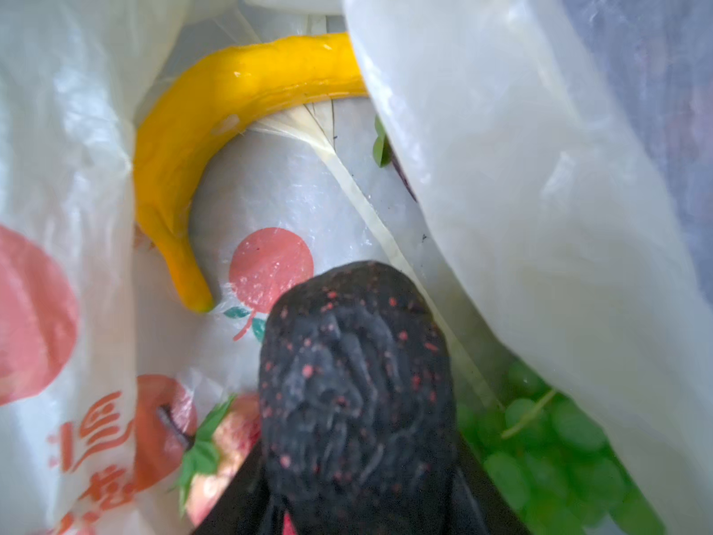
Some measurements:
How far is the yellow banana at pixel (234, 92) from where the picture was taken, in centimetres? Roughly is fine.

13 cm

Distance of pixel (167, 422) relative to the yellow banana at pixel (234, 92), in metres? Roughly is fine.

0.14 m

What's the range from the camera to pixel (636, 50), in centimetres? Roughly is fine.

20 cm

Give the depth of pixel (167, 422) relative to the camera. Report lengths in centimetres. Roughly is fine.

13 cm

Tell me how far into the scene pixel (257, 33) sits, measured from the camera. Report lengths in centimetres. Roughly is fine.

16 cm

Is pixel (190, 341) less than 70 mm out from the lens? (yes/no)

no

